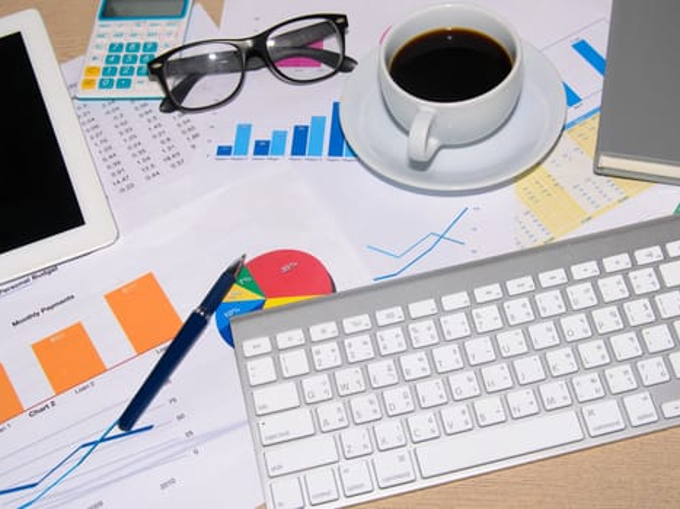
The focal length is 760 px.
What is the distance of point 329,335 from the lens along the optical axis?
0.59 meters

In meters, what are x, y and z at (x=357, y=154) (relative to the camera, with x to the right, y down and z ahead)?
(0.02, -0.09, 0.66)

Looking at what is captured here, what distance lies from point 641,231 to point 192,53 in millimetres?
452

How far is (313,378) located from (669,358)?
0.27 meters

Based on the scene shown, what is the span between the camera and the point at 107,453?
0.59m

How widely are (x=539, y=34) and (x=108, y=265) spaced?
18.1 inches

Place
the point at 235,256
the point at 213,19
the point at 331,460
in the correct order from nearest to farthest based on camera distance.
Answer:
the point at 331,460
the point at 235,256
the point at 213,19

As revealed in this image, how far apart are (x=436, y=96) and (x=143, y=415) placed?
1.15 ft

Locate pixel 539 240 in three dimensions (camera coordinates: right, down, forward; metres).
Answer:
(0.17, -0.01, 0.64)

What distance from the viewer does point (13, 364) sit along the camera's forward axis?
64 cm

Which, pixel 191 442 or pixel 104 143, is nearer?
pixel 191 442

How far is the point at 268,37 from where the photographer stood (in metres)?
0.74

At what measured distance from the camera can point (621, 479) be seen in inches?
21.7

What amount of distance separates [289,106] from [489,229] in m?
0.23

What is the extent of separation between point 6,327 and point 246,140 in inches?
10.6

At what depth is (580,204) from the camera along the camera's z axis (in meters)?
0.65

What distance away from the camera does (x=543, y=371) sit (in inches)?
22.3

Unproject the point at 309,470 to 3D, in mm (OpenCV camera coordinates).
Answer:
(-22, 157, 553)

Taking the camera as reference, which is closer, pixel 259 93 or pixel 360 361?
pixel 360 361

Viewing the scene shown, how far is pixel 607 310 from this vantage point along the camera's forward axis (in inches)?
22.9

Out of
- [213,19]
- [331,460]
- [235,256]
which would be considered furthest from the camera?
[213,19]

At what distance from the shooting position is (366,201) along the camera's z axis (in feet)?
2.22

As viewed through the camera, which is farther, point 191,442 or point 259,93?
point 259,93
